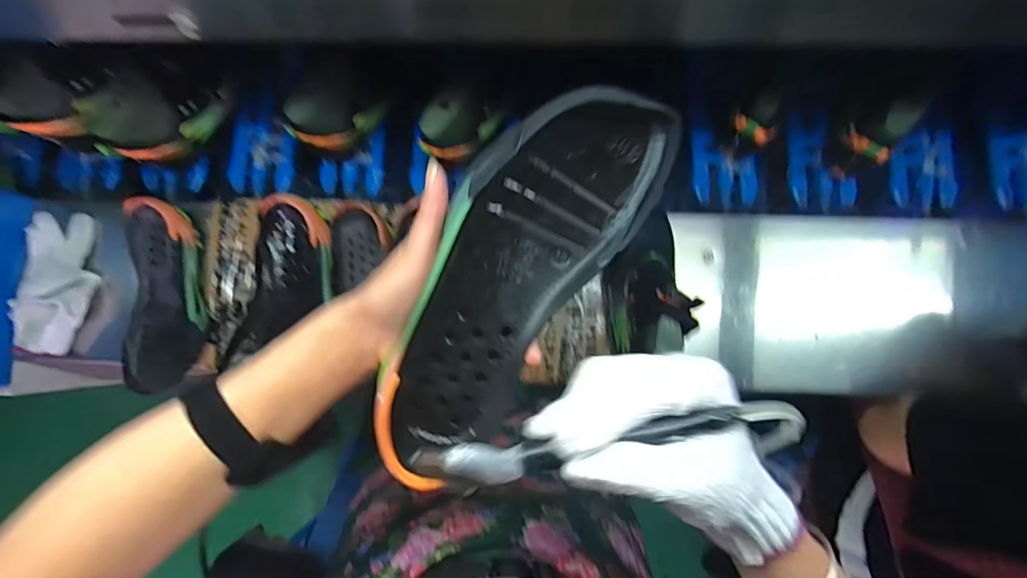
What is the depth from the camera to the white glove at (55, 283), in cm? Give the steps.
Edge pixels: (74, 212), (43, 354)
Actual size parallel to the image plane: about 20.5 cm
Size in the image = sqrt((74 - 43)^2 + (354 - 212)^2) = 145 px
Focal length: about 460 px
Distance from the camera = focal length * actual size / size in the image = 460 * 20.5 / 145 = 65.0 cm
